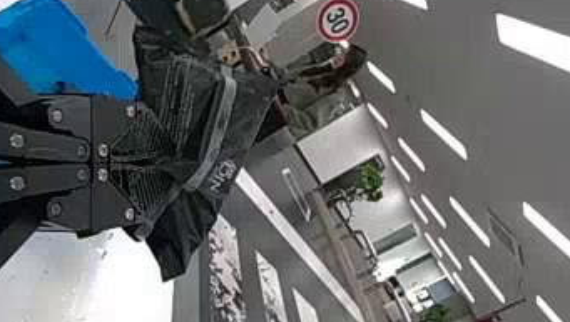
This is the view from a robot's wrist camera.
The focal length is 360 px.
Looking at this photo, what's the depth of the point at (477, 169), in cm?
Its depth is about 507.0cm.

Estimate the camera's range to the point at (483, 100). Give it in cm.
It's 381.7cm away.

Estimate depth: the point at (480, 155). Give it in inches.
That's 185.8in.

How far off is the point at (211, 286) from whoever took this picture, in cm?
Depth: 225.5cm.

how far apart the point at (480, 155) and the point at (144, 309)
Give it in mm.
About 5049mm.

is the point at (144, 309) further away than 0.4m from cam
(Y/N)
Y

